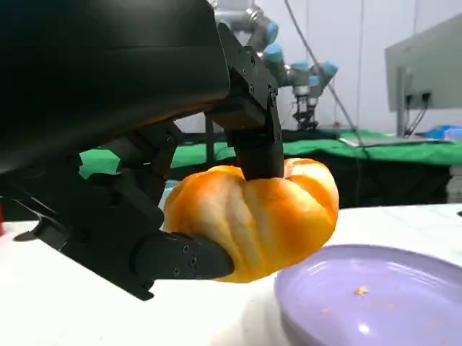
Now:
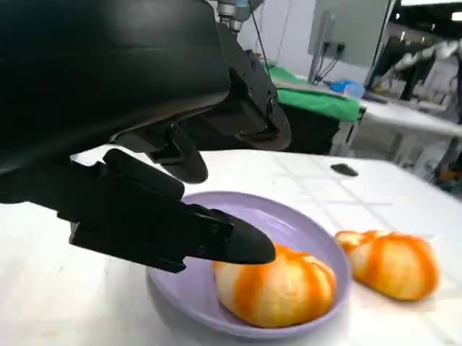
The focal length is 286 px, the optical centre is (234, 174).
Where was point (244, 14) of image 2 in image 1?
[317, 90]
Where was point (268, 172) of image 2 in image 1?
[386, 227]
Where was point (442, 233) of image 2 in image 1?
out of view
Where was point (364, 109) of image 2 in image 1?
out of view
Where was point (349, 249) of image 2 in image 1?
out of view
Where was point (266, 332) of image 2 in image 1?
out of view
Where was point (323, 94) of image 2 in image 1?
[421, 142]
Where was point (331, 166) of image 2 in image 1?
[458, 214]
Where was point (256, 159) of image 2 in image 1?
[367, 216]
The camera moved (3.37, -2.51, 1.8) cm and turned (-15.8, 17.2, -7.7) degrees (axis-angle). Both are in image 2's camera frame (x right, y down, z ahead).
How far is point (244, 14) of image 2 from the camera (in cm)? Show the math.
Match in image 1: (317, 90)
Lens distortion: small
Corrected for the turn = (317, 90) rotated by (15.8, -17.2, 7.7) degrees = (250, 8)
Disparity in x = 250 - 244 = 6 px, too small to triangulate
Estimated depth ≈ 126.5 cm
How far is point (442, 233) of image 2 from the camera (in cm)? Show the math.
Match in image 1: out of view, so can't triangulate
Estimated depth ≈ 42.3 cm
